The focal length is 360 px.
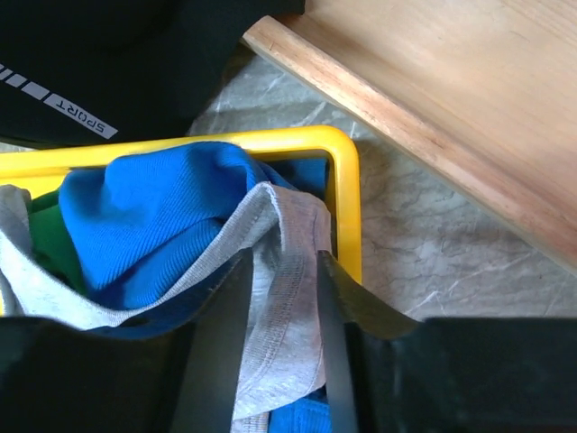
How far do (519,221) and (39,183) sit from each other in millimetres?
323

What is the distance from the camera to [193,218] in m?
0.16

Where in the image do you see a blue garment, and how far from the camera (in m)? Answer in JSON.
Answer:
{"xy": [145, 207], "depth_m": 0.171}

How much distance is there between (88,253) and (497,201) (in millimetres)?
201

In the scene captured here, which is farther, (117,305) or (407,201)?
(407,201)

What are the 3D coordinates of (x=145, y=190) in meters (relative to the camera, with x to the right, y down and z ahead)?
(-0.075, -0.012, 0.176)

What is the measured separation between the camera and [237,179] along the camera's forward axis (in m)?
0.18

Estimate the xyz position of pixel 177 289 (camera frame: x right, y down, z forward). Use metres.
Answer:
(-0.051, 0.032, 0.152)

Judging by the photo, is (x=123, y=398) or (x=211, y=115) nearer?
(x=123, y=398)

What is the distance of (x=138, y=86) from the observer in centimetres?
21.0

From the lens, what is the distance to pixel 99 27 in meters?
0.17

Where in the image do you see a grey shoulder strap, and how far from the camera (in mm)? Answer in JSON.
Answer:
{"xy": [288, 299], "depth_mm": 156}

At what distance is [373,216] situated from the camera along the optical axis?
0.778 feet

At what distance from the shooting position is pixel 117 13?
0.17 meters

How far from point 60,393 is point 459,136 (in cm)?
22.8

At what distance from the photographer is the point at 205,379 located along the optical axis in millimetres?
73

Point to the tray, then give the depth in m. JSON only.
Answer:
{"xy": [347, 180], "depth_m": 0.177}

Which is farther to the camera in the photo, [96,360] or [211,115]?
[211,115]

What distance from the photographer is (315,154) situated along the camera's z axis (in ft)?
0.65

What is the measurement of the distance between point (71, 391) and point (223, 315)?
55 mm
